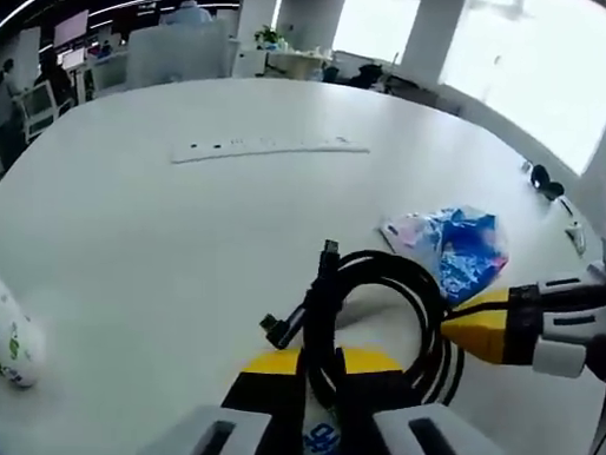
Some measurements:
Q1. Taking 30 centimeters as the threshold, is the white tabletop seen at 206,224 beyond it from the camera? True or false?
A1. false

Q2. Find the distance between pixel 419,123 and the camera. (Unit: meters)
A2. Estimated at 0.656 meters.

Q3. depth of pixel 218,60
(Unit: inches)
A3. The camera is 33.2 inches from pixel 218,60.

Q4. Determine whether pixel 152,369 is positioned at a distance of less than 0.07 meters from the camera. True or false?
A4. false

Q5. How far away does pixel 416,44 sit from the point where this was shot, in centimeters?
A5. That's 206.9 centimeters.

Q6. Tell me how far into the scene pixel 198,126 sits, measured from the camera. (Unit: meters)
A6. Close to 0.358 meters.

